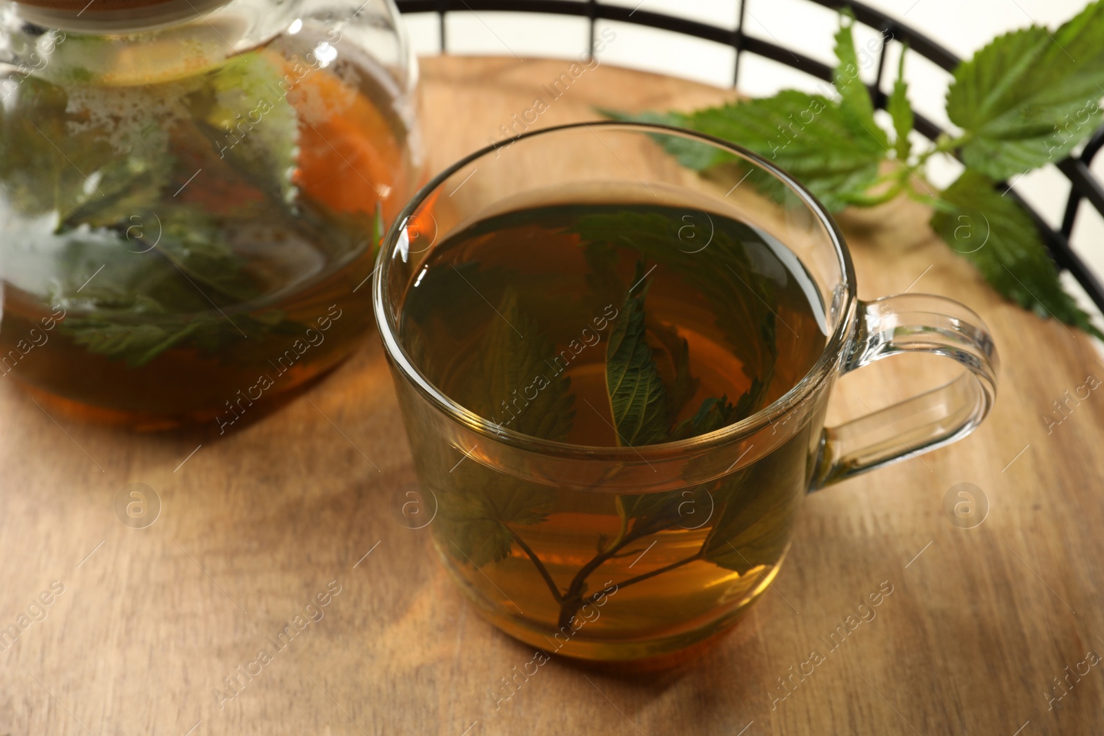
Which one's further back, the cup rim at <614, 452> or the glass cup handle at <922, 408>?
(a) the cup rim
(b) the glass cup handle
(b) the glass cup handle

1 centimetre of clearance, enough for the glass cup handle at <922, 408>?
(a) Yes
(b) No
(b) No

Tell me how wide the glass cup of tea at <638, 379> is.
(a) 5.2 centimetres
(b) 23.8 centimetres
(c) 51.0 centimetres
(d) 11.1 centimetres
(d) 11.1 centimetres

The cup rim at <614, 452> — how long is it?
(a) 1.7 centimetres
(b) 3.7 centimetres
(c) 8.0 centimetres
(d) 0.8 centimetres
(c) 8.0 centimetres

